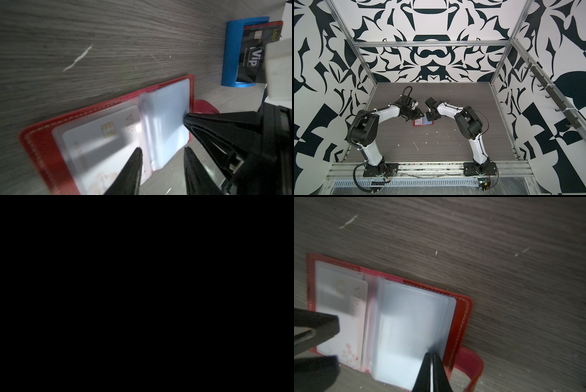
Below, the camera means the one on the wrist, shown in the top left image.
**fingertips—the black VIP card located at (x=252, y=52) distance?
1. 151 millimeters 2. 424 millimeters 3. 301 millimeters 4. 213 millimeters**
4.

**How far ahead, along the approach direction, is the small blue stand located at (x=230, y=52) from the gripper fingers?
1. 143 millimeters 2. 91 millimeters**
1.

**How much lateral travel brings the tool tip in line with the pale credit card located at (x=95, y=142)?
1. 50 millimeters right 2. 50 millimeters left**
2.

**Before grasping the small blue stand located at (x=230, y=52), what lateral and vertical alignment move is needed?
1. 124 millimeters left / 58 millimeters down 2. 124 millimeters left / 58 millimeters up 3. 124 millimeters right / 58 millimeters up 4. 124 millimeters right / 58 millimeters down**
3.

